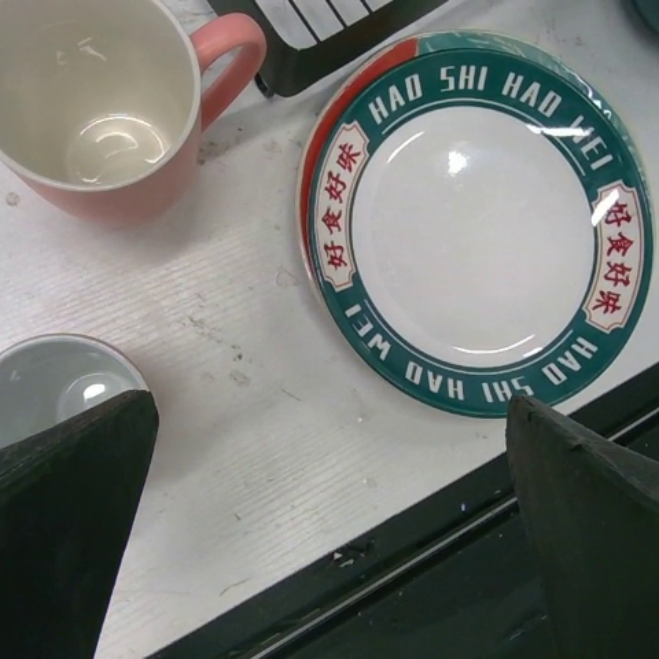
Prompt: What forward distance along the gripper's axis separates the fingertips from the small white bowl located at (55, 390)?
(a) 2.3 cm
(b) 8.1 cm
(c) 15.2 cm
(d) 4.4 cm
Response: b

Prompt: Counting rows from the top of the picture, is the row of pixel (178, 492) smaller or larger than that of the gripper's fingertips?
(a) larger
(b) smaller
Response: a

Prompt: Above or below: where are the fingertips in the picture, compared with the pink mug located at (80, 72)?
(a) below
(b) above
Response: a

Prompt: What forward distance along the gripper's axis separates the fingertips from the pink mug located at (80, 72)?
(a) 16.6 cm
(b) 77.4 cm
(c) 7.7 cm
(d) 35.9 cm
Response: a

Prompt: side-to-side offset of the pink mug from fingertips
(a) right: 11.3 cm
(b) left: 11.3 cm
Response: b

